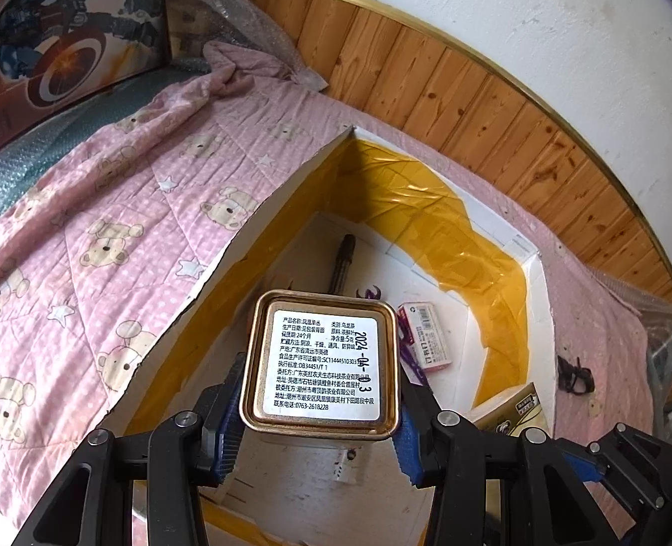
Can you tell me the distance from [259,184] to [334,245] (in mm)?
117

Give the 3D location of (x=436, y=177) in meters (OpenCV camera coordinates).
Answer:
(0.093, -0.087, 0.261)

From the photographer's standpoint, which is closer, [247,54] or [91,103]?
[91,103]

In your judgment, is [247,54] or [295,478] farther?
[247,54]

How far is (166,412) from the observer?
6.34 inches

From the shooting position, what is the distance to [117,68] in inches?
13.78

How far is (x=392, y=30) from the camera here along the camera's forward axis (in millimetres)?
438

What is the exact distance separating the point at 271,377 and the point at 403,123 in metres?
0.62

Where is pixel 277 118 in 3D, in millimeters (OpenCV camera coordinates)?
(-89, -245, 438)

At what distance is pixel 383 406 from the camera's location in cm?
8.4

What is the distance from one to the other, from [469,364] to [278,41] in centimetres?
63.9

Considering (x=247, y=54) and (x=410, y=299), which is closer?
(x=410, y=299)

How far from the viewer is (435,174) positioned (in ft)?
0.85

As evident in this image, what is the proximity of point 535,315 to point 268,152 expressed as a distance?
14.36 inches

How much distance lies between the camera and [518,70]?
413mm

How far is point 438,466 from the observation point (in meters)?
0.06

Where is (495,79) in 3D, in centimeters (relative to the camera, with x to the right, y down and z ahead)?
(30.8, -36.4, 44.0)

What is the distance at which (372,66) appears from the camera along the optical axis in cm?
50.6

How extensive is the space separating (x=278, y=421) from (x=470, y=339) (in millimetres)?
295

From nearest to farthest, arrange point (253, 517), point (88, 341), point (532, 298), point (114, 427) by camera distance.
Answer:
point (114, 427) → point (253, 517) → point (88, 341) → point (532, 298)

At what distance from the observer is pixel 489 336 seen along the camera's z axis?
28.3 cm

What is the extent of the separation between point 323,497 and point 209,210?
286 mm

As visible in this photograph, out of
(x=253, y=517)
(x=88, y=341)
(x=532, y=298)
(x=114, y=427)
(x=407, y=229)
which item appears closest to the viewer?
(x=114, y=427)
